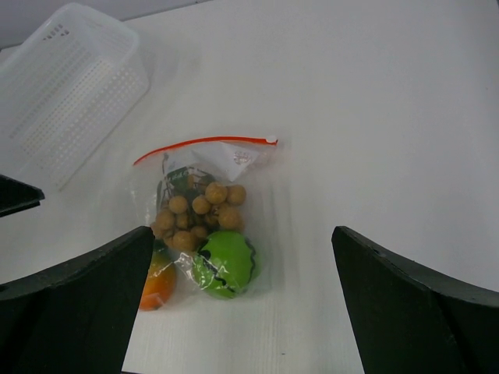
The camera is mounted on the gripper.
[request] If the photo is cropped starting at the lower edge, would the red-orange zip strip be removed before the green ball?
[reply] no
[request] Reading the image line by line, starting at the top like a page of text, which of the green ball or the red-orange zip strip comes later?
[reply] the green ball
